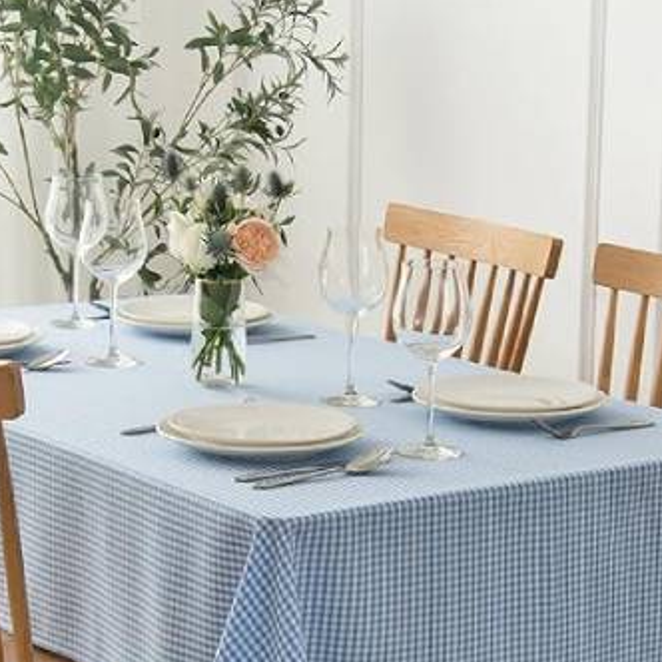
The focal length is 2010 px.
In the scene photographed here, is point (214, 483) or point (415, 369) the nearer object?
point (214, 483)

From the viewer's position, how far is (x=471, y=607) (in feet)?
7.90

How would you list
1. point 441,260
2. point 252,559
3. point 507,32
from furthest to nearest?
point 507,32 → point 441,260 → point 252,559

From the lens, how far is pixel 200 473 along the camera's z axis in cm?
244

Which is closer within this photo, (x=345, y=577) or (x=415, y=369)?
(x=345, y=577)

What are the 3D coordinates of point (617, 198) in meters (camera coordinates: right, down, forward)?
(0.56, -0.26, 3.98)

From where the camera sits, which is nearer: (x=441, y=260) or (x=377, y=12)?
(x=441, y=260)

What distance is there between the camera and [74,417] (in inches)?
108

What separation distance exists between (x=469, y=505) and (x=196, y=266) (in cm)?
67

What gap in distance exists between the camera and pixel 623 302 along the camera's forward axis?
403 cm

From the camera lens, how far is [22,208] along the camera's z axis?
14.9ft

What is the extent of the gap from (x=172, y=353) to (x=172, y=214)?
380mm

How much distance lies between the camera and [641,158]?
3912 millimetres

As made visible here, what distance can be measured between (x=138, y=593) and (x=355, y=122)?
95.2 inches

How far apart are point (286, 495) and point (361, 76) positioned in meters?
2.47

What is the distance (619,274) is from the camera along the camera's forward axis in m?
3.32

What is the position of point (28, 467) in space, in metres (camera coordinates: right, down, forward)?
(-0.40, 0.18, 2.66)

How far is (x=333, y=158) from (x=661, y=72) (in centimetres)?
116

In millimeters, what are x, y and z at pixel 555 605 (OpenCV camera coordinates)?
(277, 338, 2480)

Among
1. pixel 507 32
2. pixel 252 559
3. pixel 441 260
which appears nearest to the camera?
pixel 252 559

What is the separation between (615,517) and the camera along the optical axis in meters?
2.51

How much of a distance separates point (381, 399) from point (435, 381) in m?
0.08

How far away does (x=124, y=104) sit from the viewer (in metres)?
5.01
